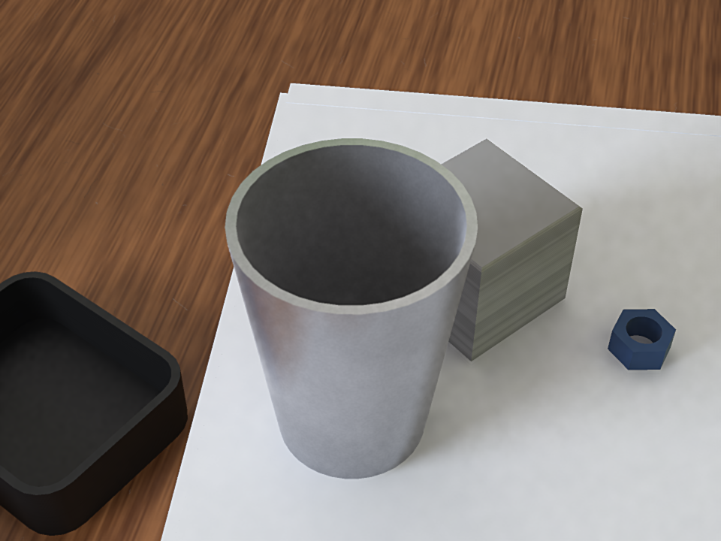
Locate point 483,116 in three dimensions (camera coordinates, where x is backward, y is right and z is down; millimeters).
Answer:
(-496, 52, -66)

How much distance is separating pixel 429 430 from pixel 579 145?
0.525 feet

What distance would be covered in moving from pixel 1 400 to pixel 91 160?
281mm

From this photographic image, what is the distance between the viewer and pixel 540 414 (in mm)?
389

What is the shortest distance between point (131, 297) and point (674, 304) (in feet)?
2.032

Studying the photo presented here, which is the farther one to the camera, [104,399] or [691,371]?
[104,399]

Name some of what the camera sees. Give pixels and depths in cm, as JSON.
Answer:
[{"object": "bin", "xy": [76, 403], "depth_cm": 88.4}]

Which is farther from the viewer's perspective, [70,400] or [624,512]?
[70,400]

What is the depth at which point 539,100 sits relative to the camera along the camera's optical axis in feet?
3.756

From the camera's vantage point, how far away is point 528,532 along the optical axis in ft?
1.176

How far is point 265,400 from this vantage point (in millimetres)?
393

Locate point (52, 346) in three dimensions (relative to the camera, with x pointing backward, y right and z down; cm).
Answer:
(-92.3, -24.4, 6.0)

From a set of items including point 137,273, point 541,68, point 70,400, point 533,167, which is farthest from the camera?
point 541,68

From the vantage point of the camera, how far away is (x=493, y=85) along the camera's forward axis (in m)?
1.161

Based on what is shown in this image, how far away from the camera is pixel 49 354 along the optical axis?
91.8 cm

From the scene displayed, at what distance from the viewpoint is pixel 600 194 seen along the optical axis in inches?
18.25

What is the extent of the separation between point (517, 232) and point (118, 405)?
566mm

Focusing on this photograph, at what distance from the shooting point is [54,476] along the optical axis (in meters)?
0.840
